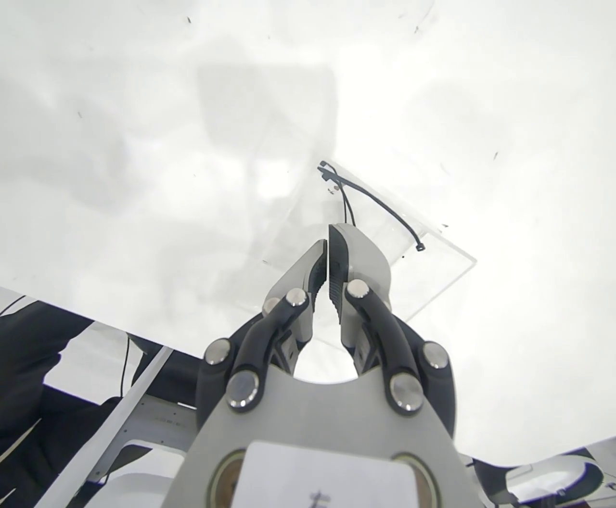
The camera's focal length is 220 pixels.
Relative to the camera, the surface at (426,88) sits at a depth of 108 millimeters.
The table at (120,119) has a depth from the camera of 113 millimeters.
The surface at (444,207) has a depth from the camera of 138 millimeters.
